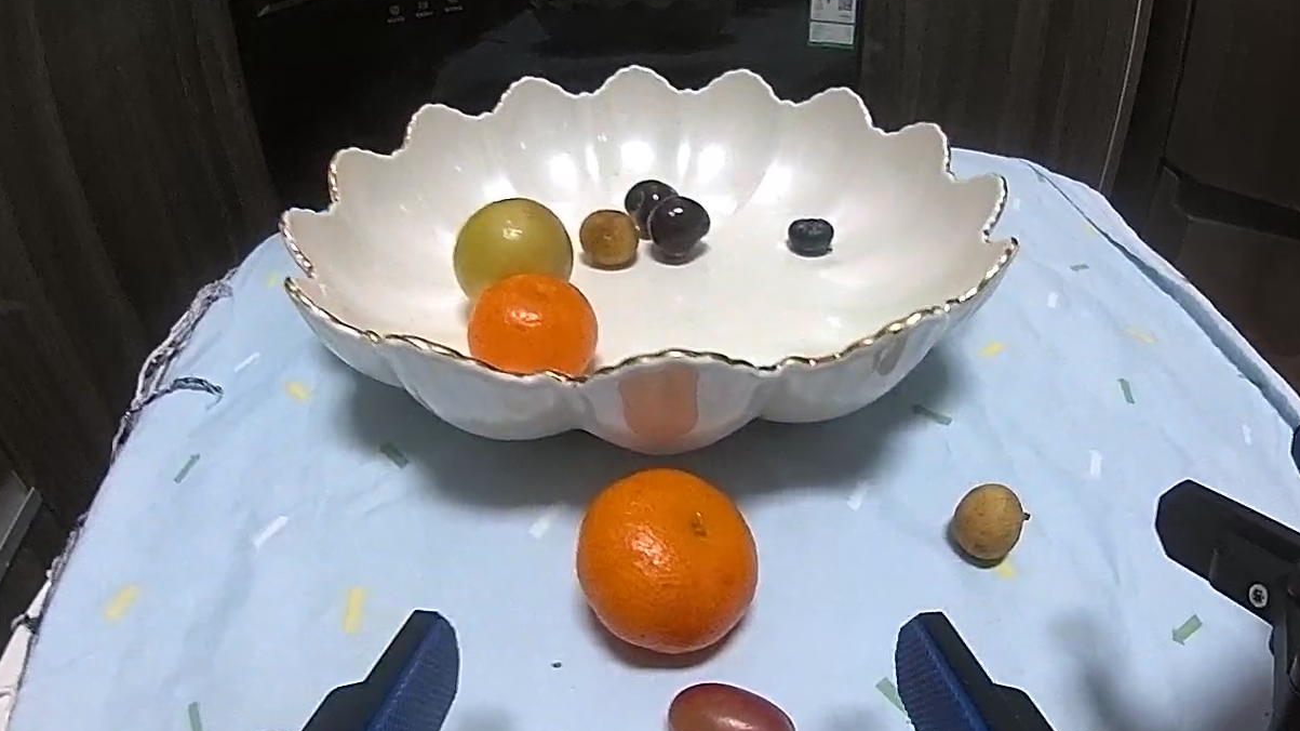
In a camera coordinate system whose z axis points into the scene, would the larger orange at (661, 548) sit at a lower z than the green fruit at (506, 236)?
Answer: yes
After a horizontal flip of this frame, like a selfie preview, where would the scalloped bowl at (847, 304) appear: left or right?
Answer: left
Which side edge of the frame is the scalloped bowl at (847, 304) closest to: left or right?
Answer: right
